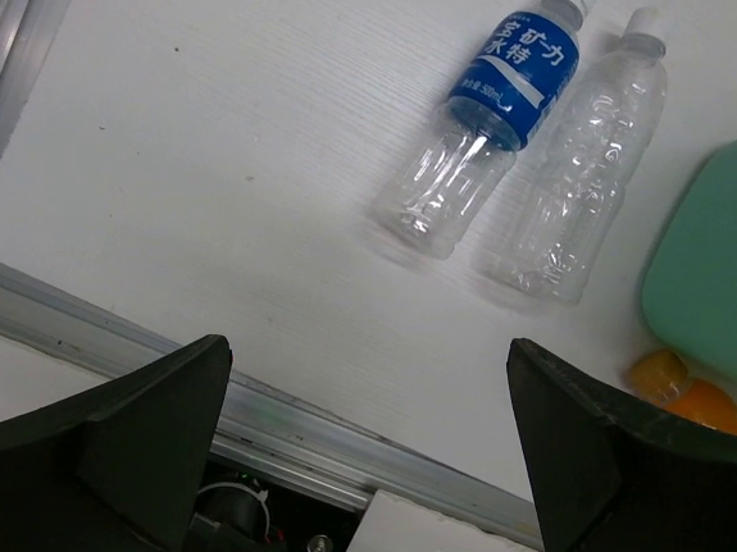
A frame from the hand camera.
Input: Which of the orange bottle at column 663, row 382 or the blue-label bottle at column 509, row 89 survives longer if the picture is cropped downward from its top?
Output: the orange bottle
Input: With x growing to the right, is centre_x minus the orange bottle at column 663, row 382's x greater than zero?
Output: no
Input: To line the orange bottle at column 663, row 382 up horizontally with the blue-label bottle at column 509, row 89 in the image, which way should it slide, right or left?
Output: left
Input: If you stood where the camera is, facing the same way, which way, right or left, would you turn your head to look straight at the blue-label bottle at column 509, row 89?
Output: right
